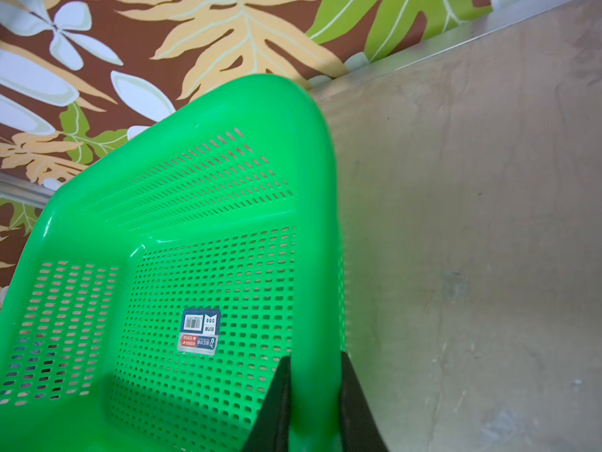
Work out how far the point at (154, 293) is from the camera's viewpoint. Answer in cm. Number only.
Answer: 29.1
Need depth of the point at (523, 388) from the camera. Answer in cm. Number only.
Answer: 13.0
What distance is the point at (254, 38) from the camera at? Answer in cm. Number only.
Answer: 25.6
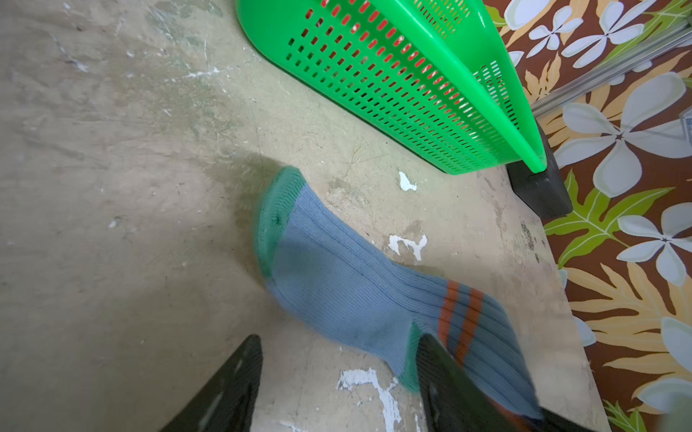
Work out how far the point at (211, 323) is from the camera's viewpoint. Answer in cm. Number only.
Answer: 11.5
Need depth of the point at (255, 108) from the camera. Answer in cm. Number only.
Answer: 16.7
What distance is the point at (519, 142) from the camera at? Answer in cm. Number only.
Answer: 21.2
